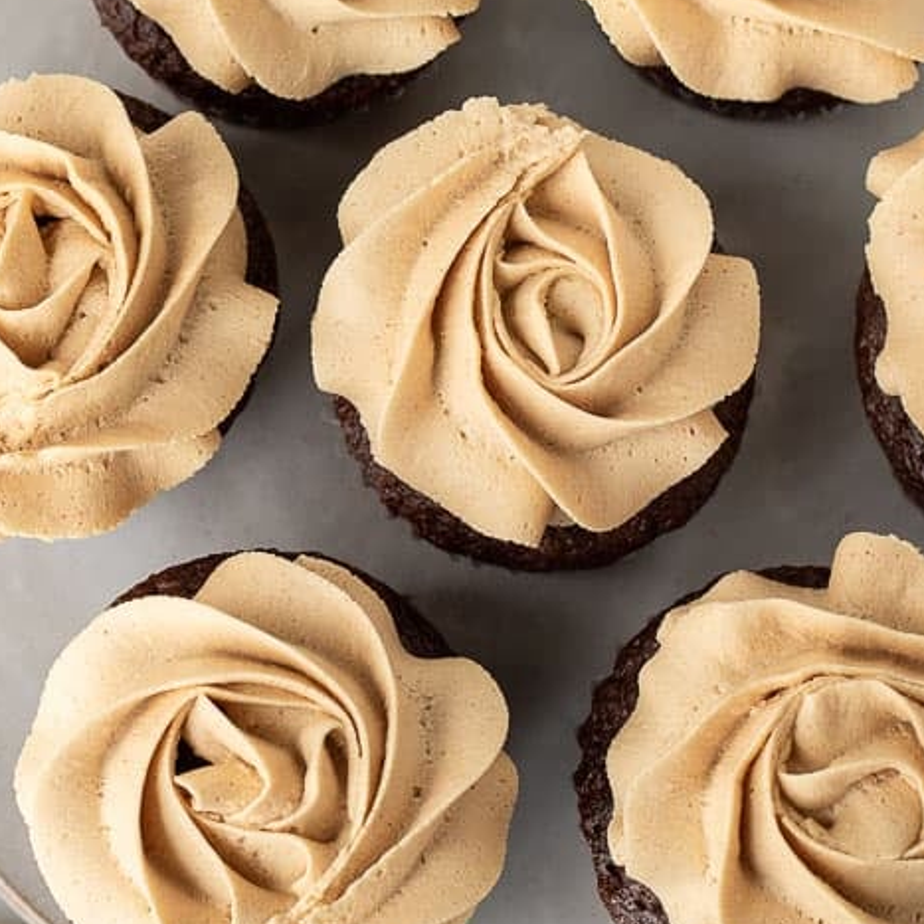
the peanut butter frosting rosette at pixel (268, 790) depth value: 16.6 in.
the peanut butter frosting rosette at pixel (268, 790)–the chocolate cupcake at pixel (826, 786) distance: 2.9 in.
